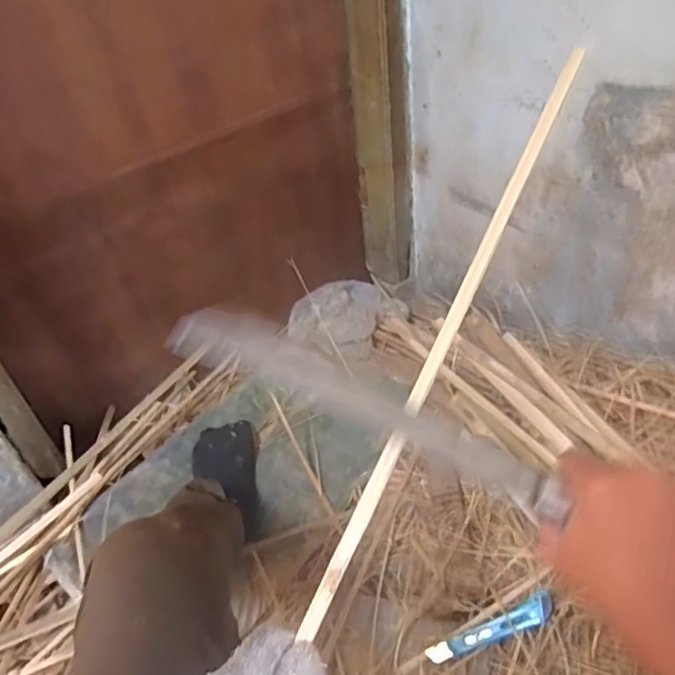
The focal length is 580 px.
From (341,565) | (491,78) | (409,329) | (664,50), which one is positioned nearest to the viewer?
(341,565)

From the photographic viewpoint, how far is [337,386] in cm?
113.3

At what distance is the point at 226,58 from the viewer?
977mm

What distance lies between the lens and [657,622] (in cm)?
32.5

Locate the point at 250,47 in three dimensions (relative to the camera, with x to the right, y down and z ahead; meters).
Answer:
(-0.149, -0.494, 0.986)

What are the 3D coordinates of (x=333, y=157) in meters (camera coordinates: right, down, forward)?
(-0.007, -0.368, 1.182)

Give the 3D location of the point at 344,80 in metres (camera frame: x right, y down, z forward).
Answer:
(0.013, -0.494, 1.111)

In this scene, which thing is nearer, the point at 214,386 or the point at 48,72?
the point at 48,72

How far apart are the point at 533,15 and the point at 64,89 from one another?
69.4 cm

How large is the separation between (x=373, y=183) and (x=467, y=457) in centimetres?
96.2

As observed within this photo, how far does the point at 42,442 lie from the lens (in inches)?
39.02

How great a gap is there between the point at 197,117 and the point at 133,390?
1.762ft

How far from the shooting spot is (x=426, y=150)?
46.44 inches

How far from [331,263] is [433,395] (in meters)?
0.426

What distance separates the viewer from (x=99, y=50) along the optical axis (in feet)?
2.807

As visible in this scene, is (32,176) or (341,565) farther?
(32,176)

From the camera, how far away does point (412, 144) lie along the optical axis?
3.912 ft

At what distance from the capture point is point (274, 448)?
985mm

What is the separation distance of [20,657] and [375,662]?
0.506m

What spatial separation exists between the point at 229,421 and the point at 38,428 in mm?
323

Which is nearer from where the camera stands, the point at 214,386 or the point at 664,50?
the point at 664,50

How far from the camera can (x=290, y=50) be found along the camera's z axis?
1017mm

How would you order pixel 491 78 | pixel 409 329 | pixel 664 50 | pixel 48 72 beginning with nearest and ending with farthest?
pixel 664 50, pixel 48 72, pixel 491 78, pixel 409 329
